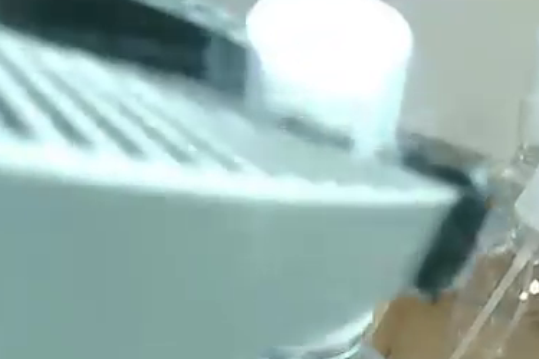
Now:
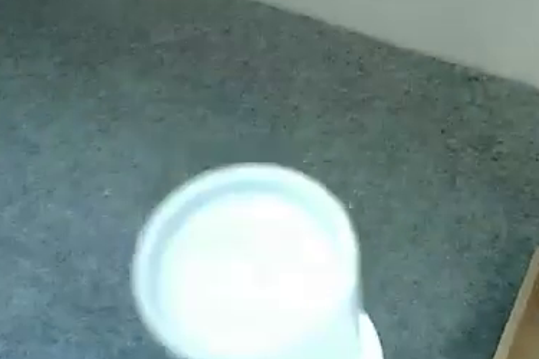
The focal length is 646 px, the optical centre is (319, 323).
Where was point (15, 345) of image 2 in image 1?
out of view
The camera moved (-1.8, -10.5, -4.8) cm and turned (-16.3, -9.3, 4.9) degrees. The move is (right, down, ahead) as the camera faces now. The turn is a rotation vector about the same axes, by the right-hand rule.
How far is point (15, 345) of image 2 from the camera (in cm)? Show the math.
Same point in image 1: out of view, so can't triangulate
Depth ≈ 36.4 cm
